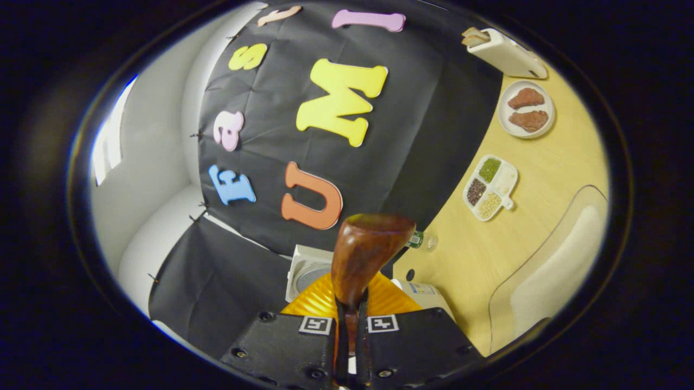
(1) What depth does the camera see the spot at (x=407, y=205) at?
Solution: about 68.1 centimetres
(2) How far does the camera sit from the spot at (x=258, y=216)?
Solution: about 84.7 centimetres
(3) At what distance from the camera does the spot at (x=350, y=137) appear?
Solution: about 61.3 centimetres
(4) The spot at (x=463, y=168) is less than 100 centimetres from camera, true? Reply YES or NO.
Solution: YES
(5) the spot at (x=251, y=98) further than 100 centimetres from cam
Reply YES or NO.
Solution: NO
